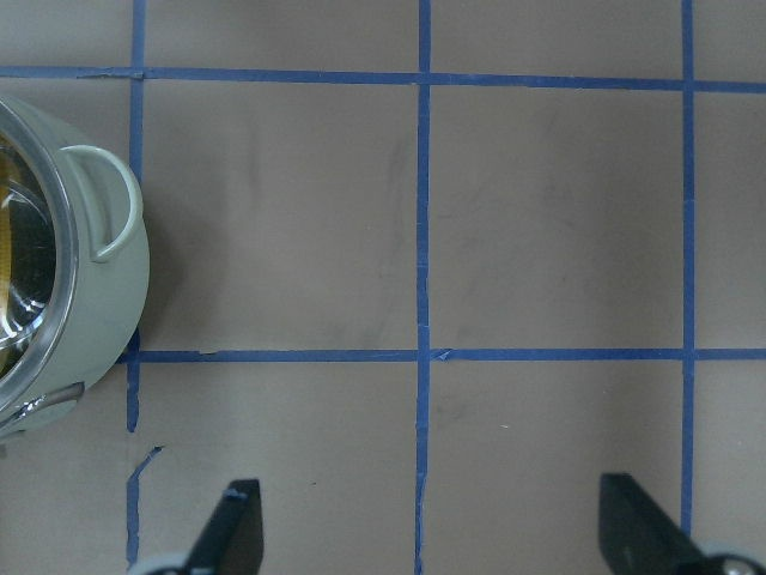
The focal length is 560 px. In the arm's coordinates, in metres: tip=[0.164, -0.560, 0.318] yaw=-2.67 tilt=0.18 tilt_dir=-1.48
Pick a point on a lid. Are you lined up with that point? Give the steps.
Lid: pixel (28, 242)
Where the gripper would land: (380, 379)
Gap right in the image ≈ -0.267 m
Gap up in the image ≈ 0.116 m
Image right, in the arm's axes = (cos(yaw), sin(yaw)) = (cos(-2.67), sin(-2.67)) = (-0.891, -0.454)
Image up, in the arm's axes = (-sin(yaw), cos(yaw)) = (0.454, -0.891)
Move = gap right * image right + gap up * image up = -0.267 * (-0.891, -0.454) + 0.116 * (0.454, -0.891) = (0.291, 0.018) m
Target = tip + move = (0.164, -0.560) + (0.291, 0.018) = (0.455, -0.542) m
Length of the move = sqrt(0.291^2 + 0.018^2) = 0.292 m
Lined up (within 0.02 m)? 0.292 >= 0.02, so no
